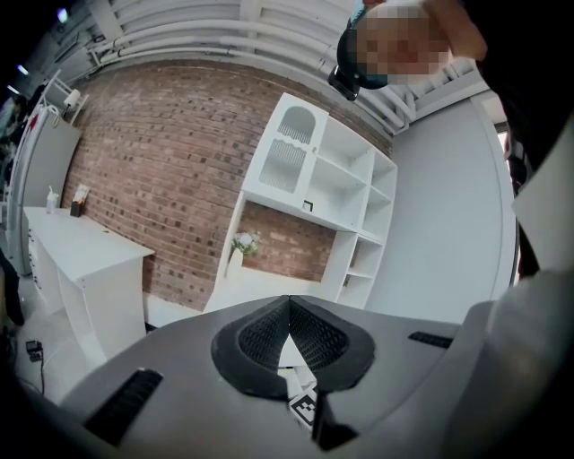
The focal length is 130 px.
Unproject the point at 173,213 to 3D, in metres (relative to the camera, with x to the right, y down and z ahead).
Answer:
(-0.760, -0.100, 0.738)

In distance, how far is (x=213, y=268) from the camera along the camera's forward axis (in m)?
0.829

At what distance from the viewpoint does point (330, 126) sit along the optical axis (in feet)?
2.397

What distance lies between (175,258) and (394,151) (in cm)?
229.4

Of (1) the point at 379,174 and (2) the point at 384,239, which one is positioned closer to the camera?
(2) the point at 384,239

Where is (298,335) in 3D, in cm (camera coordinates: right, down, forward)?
(0.8, 8.7, 9.3)

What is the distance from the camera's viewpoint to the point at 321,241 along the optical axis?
1.024 m

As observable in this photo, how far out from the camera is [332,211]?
956 mm

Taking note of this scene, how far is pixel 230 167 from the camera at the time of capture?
2.690ft

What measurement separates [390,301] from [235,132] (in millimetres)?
1805

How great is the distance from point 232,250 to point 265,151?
0.566 meters

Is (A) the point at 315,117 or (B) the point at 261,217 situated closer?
(A) the point at 315,117

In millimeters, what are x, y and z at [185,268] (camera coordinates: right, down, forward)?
(-703, 272, 774)

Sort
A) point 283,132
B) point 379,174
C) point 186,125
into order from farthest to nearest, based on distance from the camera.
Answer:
point 379,174 > point 186,125 > point 283,132

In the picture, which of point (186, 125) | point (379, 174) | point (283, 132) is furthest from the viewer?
point (379, 174)

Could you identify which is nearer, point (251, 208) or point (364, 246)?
point (251, 208)

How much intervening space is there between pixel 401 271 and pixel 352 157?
3.341 ft

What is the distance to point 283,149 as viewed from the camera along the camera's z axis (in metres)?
0.604

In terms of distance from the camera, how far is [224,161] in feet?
2.647

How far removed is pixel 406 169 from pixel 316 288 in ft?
4.634

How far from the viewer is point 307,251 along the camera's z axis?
99.7cm

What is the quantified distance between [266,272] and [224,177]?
695 millimetres

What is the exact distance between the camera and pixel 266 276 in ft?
2.809
